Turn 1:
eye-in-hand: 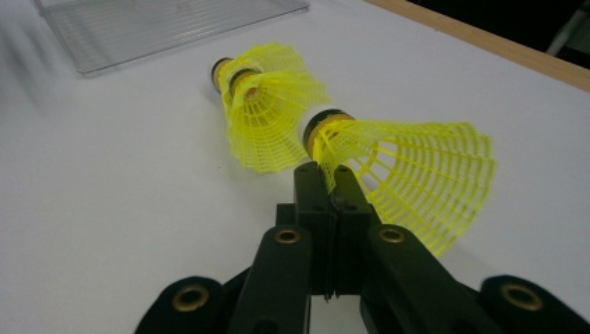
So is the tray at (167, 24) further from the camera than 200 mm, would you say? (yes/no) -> yes
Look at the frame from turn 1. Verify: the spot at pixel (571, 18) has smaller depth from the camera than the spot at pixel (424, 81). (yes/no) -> no
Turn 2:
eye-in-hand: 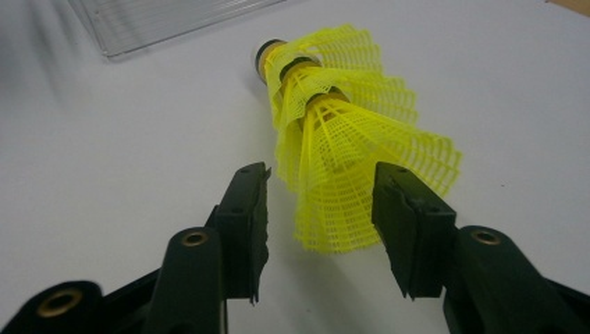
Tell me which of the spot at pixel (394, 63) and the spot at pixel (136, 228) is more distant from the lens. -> Between the spot at pixel (394, 63) and the spot at pixel (136, 228), the object deeper in the scene is the spot at pixel (394, 63).
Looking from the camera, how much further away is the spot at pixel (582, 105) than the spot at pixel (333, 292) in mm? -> Seen from the camera, the spot at pixel (582, 105) lies further off than the spot at pixel (333, 292) by about 60 mm.
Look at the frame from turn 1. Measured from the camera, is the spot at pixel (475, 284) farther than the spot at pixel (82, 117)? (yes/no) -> no
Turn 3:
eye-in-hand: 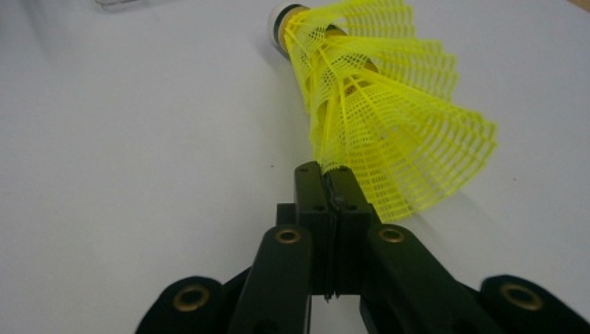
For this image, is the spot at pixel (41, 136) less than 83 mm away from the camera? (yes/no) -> no
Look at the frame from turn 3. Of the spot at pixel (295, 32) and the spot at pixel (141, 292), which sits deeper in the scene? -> Of the spot at pixel (295, 32) and the spot at pixel (141, 292), the more remote from the camera is the spot at pixel (295, 32).
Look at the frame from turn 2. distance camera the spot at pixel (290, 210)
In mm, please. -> From where the picture was taken, the spot at pixel (290, 210) is about 145 mm away.
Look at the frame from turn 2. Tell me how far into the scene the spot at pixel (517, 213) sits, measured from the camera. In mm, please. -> The spot at pixel (517, 213) appears at a camera distance of 143 mm.
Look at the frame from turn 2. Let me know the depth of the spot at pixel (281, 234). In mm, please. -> Looking through the camera, the spot at pixel (281, 234) is about 138 mm away.
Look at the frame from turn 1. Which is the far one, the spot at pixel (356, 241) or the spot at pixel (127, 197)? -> As for the spot at pixel (356, 241) and the spot at pixel (127, 197), the farther away is the spot at pixel (127, 197).
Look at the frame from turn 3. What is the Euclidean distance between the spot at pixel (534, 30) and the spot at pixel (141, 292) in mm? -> The spot at pixel (534, 30) and the spot at pixel (141, 292) are 300 mm apart.
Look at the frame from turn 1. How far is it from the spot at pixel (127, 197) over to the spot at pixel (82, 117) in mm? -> The spot at pixel (127, 197) and the spot at pixel (82, 117) are 88 mm apart.
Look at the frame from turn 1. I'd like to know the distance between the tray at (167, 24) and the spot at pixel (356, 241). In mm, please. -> The tray at (167, 24) and the spot at pixel (356, 241) sit about 326 mm from each other.
